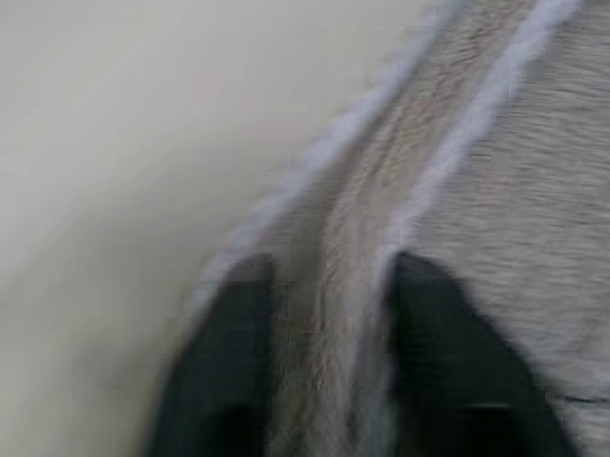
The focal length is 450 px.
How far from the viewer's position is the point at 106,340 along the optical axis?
0.105m

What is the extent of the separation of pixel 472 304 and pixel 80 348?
0.090m

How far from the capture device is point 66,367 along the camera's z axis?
10.7 cm

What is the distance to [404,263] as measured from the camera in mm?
83

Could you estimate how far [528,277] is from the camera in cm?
9.3

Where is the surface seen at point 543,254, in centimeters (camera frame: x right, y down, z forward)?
(4.9, 0.5, 9.3)

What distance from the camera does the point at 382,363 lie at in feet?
0.255

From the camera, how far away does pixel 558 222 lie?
0.308 ft

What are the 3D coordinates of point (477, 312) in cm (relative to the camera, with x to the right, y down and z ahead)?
(2.9, 1.4, 7.7)

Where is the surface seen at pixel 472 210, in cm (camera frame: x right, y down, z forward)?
(3.5, -0.4, 9.4)

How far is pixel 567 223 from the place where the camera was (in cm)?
9.4

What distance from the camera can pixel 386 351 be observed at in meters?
0.078

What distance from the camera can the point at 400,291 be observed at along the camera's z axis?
0.078 meters
